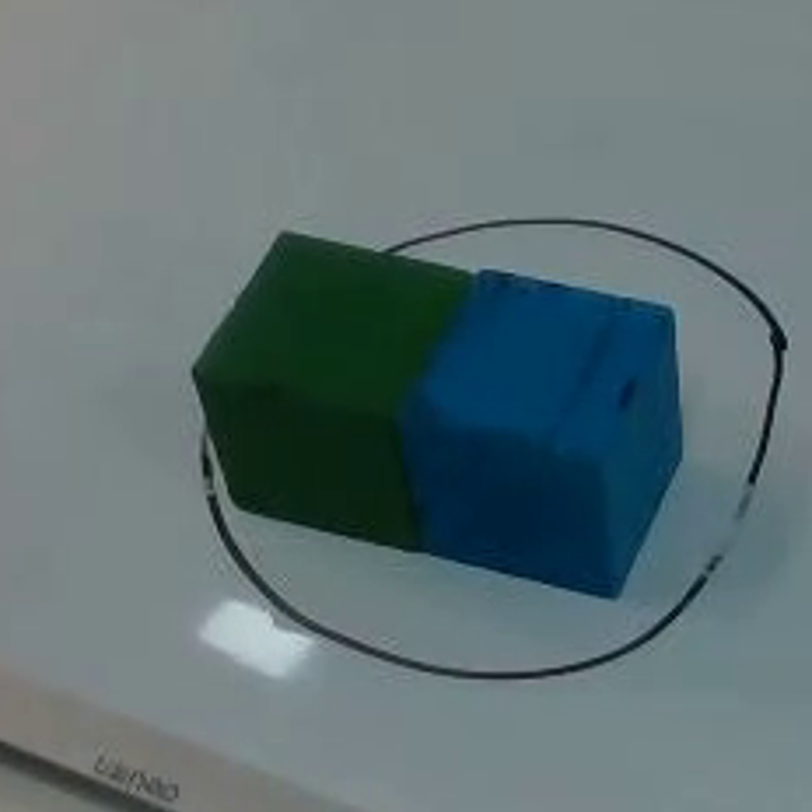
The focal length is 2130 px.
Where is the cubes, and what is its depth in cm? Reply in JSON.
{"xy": [435, 428], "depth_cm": 46.0}
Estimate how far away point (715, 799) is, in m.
0.454
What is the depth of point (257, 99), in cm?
62.0
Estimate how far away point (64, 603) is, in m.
0.498
